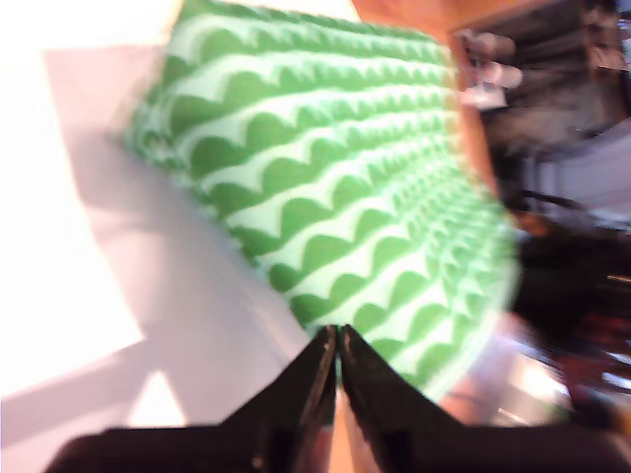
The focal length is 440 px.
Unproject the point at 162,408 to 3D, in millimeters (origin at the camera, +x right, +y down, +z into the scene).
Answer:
(-59, 61, 165)

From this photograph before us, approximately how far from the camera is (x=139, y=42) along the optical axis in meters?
0.175

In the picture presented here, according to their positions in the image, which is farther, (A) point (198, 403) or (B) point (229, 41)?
(A) point (198, 403)

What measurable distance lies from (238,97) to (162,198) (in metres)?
0.061

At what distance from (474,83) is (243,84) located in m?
1.744

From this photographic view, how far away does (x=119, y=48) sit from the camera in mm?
168

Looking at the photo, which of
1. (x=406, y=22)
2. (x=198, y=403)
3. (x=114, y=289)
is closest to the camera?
(x=114, y=289)

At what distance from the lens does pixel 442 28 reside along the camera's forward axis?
0.479 meters

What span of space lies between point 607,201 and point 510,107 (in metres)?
1.002

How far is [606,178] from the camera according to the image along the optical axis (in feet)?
6.170

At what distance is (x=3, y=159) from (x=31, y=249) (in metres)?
0.028

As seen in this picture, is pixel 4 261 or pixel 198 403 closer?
pixel 4 261

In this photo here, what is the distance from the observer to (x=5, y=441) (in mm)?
125

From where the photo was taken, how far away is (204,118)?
13.1 centimetres

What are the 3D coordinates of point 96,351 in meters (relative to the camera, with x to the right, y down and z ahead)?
(-0.075, 0.036, 0.148)

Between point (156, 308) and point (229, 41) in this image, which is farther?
point (156, 308)

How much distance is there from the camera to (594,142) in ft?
6.211

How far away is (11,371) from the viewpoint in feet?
0.421

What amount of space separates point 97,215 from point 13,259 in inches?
1.16

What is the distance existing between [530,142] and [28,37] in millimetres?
2869

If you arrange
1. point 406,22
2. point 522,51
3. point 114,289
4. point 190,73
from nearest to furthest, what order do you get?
point 190,73 → point 114,289 → point 406,22 → point 522,51

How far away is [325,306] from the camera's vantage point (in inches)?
5.86

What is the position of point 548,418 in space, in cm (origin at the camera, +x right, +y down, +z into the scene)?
(23.9, 18.6, 47.3)
